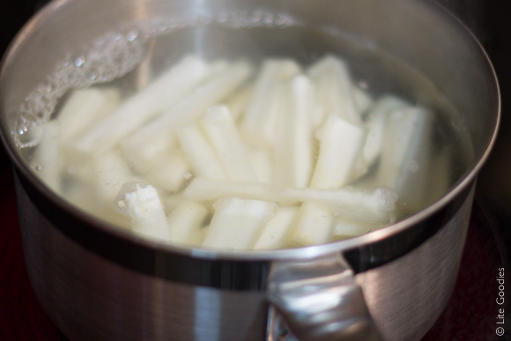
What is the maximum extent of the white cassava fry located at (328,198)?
roughly 7 centimetres
